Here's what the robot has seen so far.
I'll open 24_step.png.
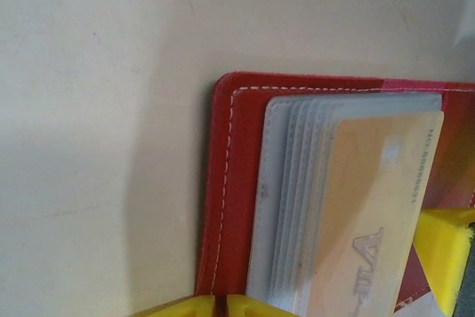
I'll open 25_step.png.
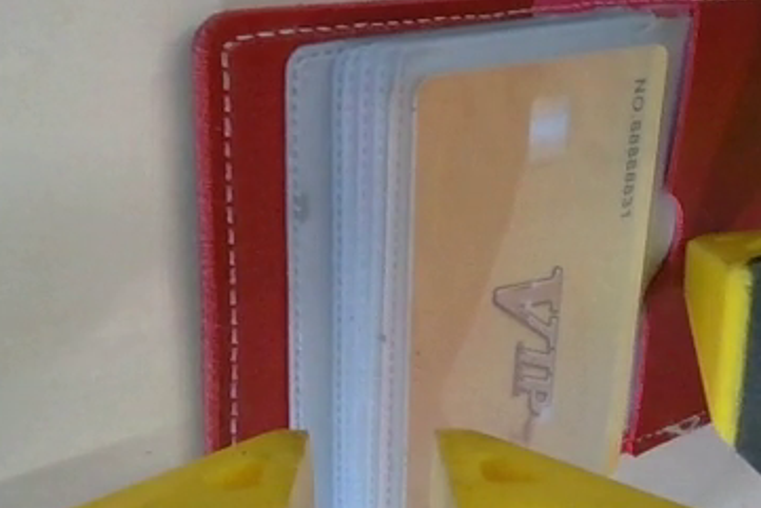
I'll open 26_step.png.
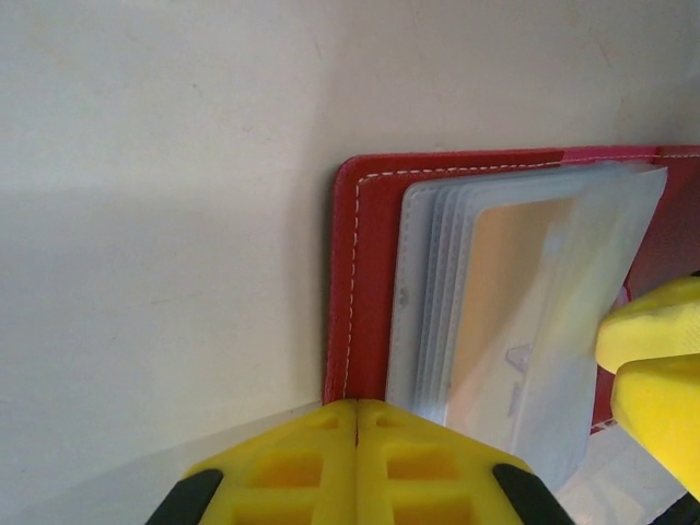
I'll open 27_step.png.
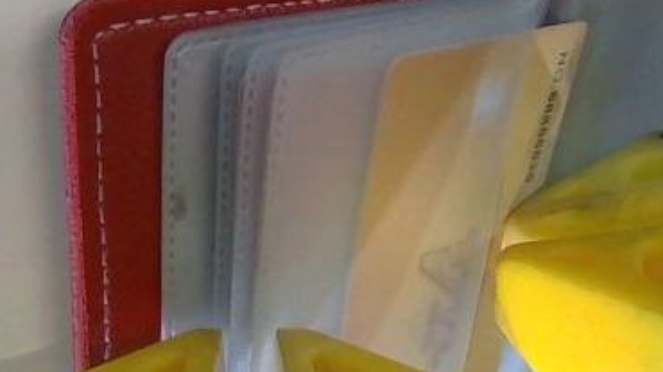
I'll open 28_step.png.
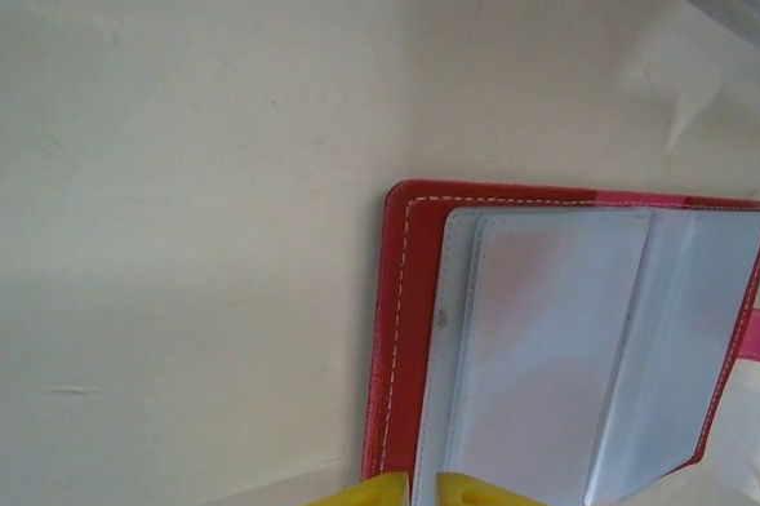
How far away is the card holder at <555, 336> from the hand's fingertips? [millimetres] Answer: 50 millimetres
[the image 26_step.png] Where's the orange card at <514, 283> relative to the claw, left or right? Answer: right
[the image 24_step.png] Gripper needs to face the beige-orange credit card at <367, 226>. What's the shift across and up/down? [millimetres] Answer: right: 45 millimetres and up: 15 millimetres
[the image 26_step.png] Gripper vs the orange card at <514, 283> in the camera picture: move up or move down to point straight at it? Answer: up
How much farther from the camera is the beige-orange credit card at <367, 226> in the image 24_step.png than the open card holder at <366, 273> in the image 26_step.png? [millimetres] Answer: 23 millimetres
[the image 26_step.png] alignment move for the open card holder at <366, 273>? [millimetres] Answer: right: 1 millimetre and up: 35 millimetres
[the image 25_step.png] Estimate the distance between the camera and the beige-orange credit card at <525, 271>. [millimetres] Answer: 128 millimetres
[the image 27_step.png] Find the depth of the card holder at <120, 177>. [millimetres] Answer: 84 millimetres
